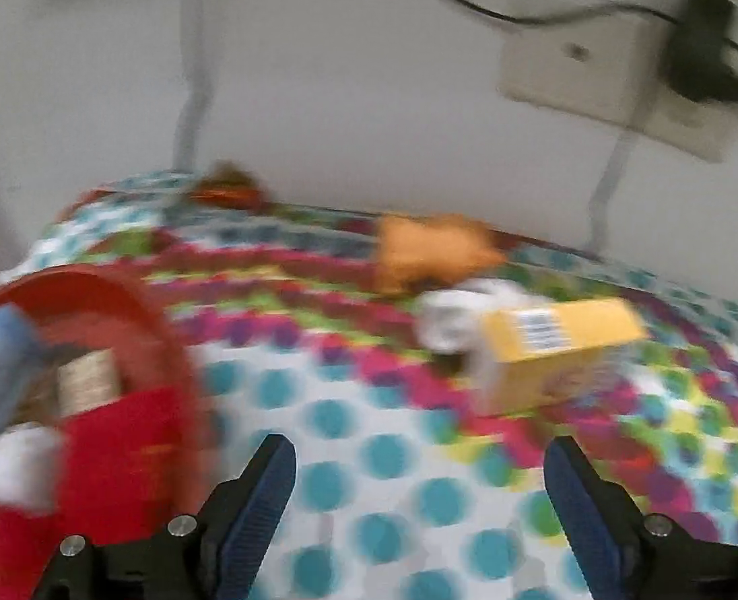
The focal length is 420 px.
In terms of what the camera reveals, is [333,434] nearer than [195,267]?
Yes

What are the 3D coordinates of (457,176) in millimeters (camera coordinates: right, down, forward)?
(67, -97, 308)

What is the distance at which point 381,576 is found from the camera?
0.486 feet

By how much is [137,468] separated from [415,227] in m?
0.203

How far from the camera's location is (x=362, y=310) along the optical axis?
0.869 feet

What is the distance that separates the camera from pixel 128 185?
14.19 inches

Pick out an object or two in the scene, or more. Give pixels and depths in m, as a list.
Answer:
- polka-dot counter [421, 550]: 0.156 m
- yellow cardboard box [555, 355]: 0.177 m

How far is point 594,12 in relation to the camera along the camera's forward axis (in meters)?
0.187

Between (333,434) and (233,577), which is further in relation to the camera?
(333,434)

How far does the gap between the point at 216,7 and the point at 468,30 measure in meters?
0.202

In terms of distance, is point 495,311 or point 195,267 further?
point 195,267

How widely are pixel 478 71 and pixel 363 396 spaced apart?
225 mm

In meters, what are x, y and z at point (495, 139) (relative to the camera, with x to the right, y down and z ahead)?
(0.089, -0.119, 0.278)

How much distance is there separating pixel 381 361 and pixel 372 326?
2.8cm

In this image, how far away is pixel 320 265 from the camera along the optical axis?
30.0cm

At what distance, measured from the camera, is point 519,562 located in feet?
0.485

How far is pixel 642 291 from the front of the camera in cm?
27.8

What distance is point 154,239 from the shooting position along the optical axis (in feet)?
1.041
